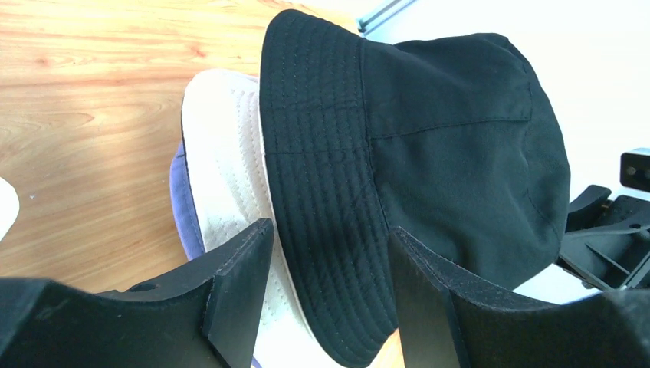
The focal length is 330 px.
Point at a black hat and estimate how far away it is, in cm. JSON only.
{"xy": [414, 143], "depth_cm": 16.5}
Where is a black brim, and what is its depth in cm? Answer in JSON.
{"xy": [333, 229], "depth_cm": 15.8}
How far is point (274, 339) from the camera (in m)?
0.154
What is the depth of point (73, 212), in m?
0.255
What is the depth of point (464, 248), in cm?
17.0
